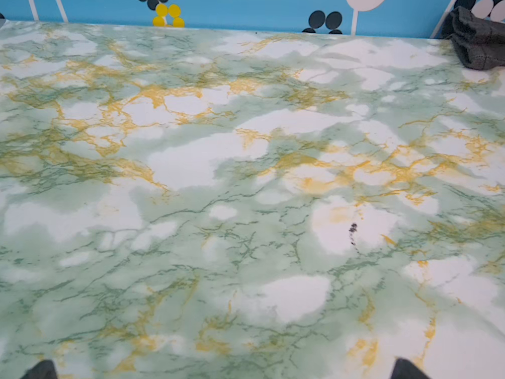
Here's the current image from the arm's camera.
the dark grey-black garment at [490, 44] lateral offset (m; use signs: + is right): +0.285
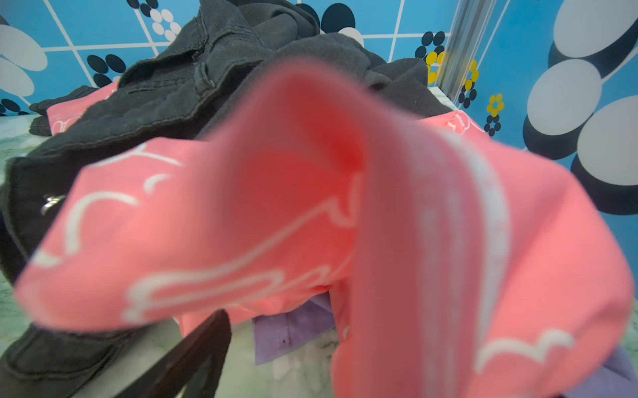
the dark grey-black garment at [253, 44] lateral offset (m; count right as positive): -0.057
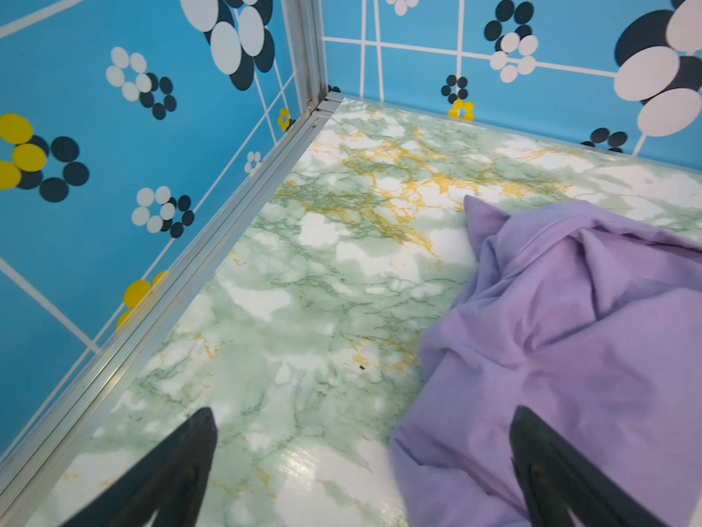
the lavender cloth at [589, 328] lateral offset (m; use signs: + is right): +0.147
